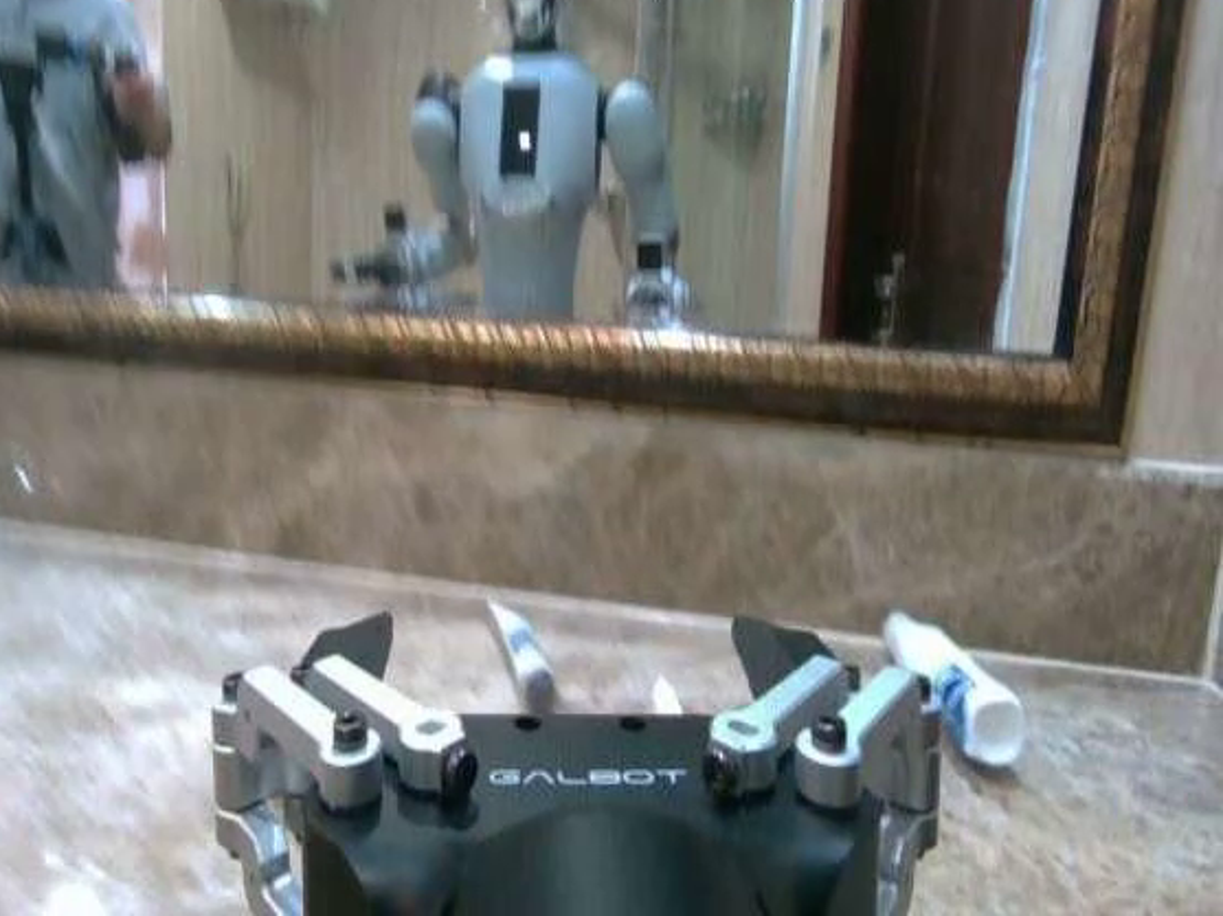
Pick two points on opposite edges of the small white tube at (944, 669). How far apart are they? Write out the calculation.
Real size: about 13.1 cm
Endpoints: (897, 612), (1018, 758)
Size in pixels = sqrt((1018 - 897)^2 + (758 - 612)^2) = 190 px
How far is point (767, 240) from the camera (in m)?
2.287
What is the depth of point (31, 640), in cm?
52.3
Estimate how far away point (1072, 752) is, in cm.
46.1
